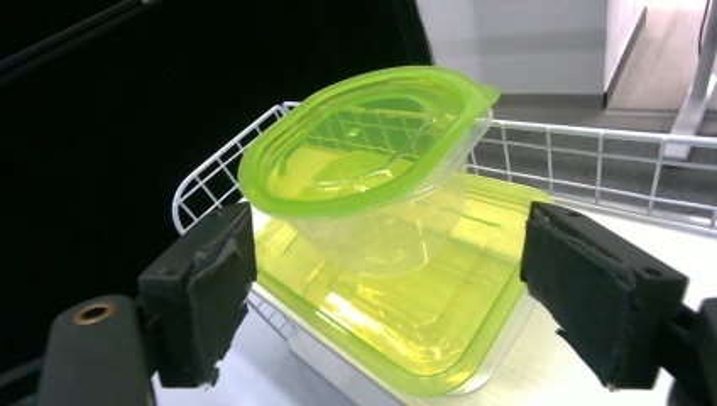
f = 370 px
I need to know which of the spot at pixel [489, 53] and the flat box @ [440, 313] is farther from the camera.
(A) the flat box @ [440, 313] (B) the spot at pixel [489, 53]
(B) the spot at pixel [489, 53]
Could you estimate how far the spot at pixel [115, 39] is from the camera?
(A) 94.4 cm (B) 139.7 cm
(A) 94.4 cm
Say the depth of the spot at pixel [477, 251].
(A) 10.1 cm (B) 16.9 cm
(B) 16.9 cm
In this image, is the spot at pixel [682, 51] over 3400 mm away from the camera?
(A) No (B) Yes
(A) No
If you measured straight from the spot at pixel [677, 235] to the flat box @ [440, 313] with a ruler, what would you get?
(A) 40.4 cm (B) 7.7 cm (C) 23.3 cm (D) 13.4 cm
(D) 13.4 cm
